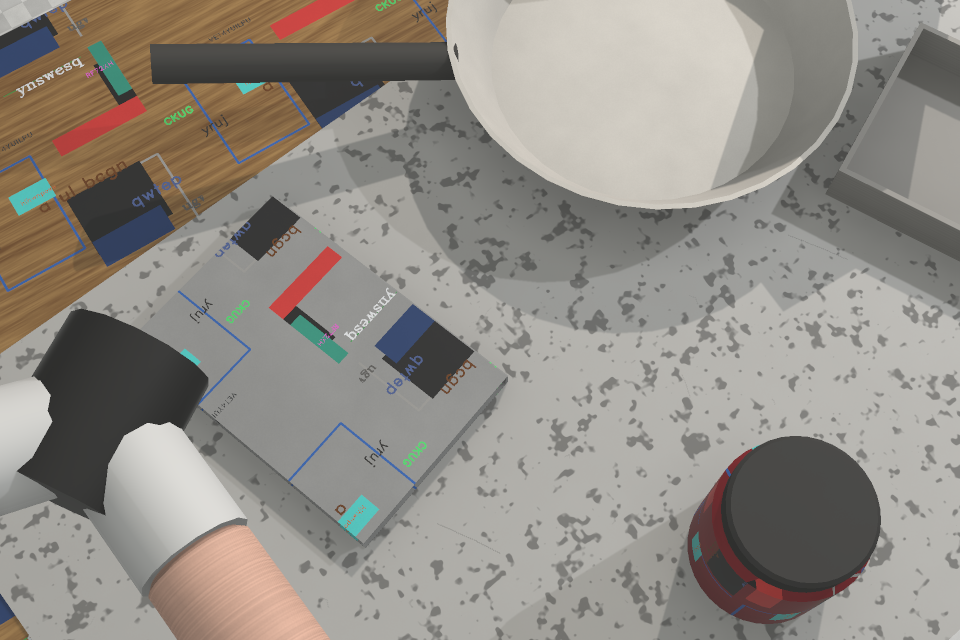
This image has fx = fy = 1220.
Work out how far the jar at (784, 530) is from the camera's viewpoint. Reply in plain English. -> Looks like 0.549 m.
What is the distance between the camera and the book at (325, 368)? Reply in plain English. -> Roughly 0.665 m from the viewpoint.
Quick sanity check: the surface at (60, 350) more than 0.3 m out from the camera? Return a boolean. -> true
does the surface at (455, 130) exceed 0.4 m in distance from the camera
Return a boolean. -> true
